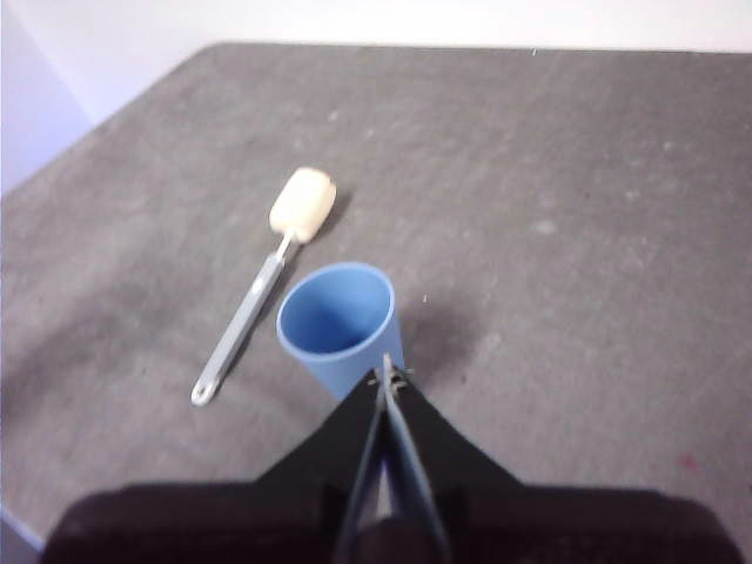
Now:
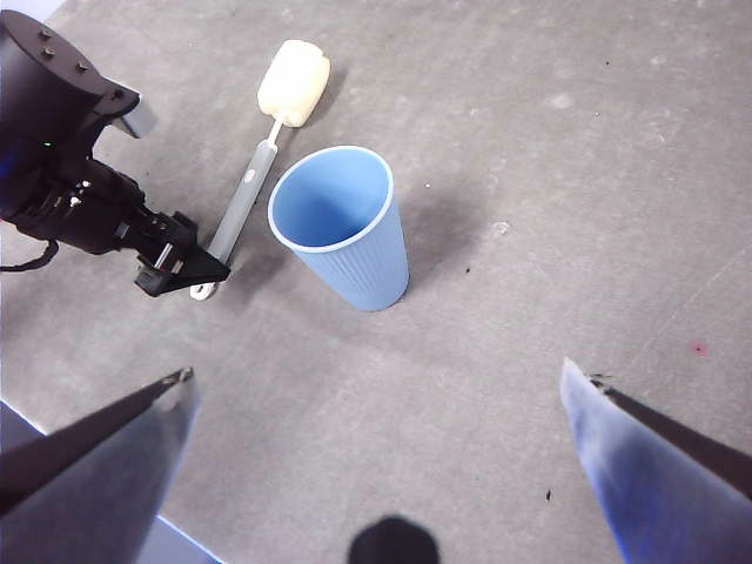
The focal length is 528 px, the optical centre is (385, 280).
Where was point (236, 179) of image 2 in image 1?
[244, 289]
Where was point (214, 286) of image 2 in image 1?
[215, 391]
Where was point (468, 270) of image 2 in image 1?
[464, 380]
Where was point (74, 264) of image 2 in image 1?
[78, 367]
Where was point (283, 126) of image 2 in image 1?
[291, 242]
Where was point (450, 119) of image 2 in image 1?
[445, 239]
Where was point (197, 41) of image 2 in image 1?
[216, 165]
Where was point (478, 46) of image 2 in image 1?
[470, 178]
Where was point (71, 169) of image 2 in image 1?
moved
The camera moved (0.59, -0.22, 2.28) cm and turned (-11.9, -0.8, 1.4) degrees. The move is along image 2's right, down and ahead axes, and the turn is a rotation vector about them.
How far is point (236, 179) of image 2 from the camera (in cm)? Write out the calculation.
Same point in image 1: (244, 289)
Lens distortion: small
Corrected for the turn = (244, 289) rotated by (11.9, 0.8, -1.4) degrees = (248, 182)
Parallax in x = 248 - 236 = 12 px
Pixels from centre = 248 - 385 = -137 px
Depth = (focal length * move right - pixels from centre * move ahead) / parallax = (528 * 0.59 - (-137) * 2.28) / 12 = (311.52 - (-312.36)) / 12 = 623.88 / 12 = 52.0 cm
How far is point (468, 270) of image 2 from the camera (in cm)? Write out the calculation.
Same point in image 1: (464, 380)
Lens distortion: small
Corrected for the turn = (464, 380) rotated by (11.9, 0.8, -1.4) degrees = (471, 267)
Parallax in x = 471 - 468 = 3 px, too small to triangulate
Estimated depth: about 40.4 cm
